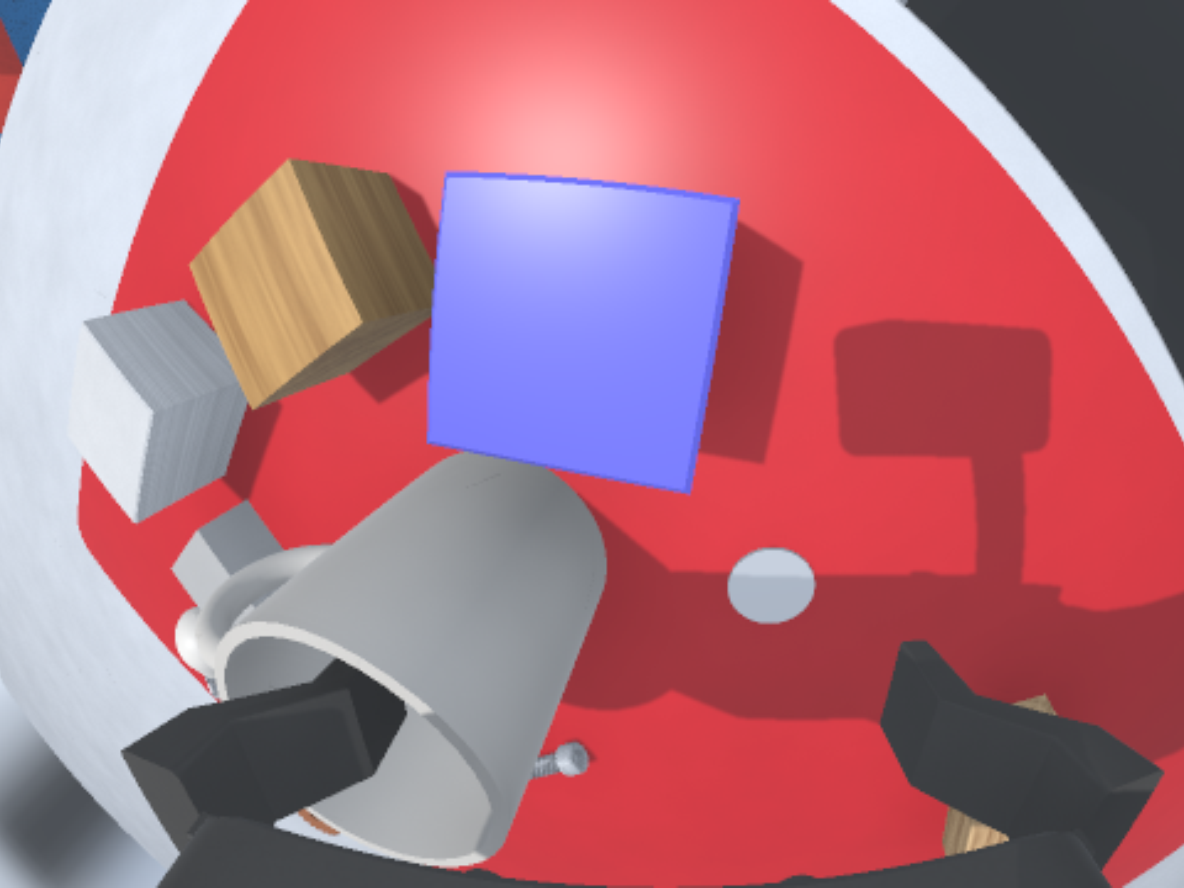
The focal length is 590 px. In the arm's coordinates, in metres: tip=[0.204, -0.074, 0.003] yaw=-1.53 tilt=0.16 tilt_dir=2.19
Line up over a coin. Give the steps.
Coin: pixel (770, 585)
Where the gripper would land: (674, 551)
Gap right in the image ≈ 0.029 m
Gap up in the image ≈ -0.008 m
Image right, in the arm's axes = (cos(yaw), sin(yaw)) = (cos(-1.53), sin(-1.53)) = (0.041, -0.999)
Image up, in the arm's axes = (-sin(yaw), cos(yaw)) = (0.999, 0.041)
Move = gap right * image right + gap up * image up = 0.029 * (0.041, -0.999) + (-0.008) * (0.999, 0.041) = (-0.007, -0.029) m
Goal = tip + move = (0.204, -0.074) + (-0.007, -0.029) = (0.197, -0.103) m
Distance to move = sqrt((-0.007)^2 + (-0.029)^2) = 0.030 m
Lined up before moving (within 0.02 m)? 0.030 >= 0.02, so no
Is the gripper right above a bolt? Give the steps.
Bolt: pixel (563, 760)
Where the gripper would land: (674, 551)
Gap right in the image ≈ -0.035 m
Gap up in the image ≈ -0.087 m
Image right, in the arm's axes = (cos(yaw), sin(yaw)) = (cos(-1.53), sin(-1.53)) = (0.041, -0.999)
Image up, in the arm's axes = (-sin(yaw), cos(yaw)) = (0.999, 0.041)
Move = gap right * image right + gap up * image up = -0.035 * (0.041, -0.999) + (-0.087) * (0.999, 0.041) = (-0.088, 0.031) m
Goal = tip + move = (0.204, -0.074) + (-0.088, 0.031) = (0.116, -0.043) m
Distance to move = sqrt((-0.088)^2 + 0.031^2) = 0.093 m
Lined up (within 0.02 m)? 0.093 >= 0.02, so no
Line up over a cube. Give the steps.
Cube: pixel (314, 277)
Where the gripper would land: (674, 551)
Gap right in the image ≈ -0.077 m
Gap up in the image ≈ 0.079 m
Image right, in the arm's axes = (cos(yaw), sin(yaw)) = (cos(-1.53), sin(-1.53)) = (0.041, -0.999)
Image up, in the arm's axes = (-sin(yaw), cos(yaw)) = (0.999, 0.041)
Move = gap right * image right + gap up * image up = -0.077 * (0.041, -0.999) + 0.079 * (0.999, 0.041) = (0.076, 0.080) m
Goal = tip + move = (0.204, -0.074) + (0.076, 0.080) = (0.280, 0.006) m
Distance to move = sqrt(0.076^2 + 0.080^2) = 0.110 m
Lined up before moving (within 0.02 m)? 0.110 >= 0.02, so no
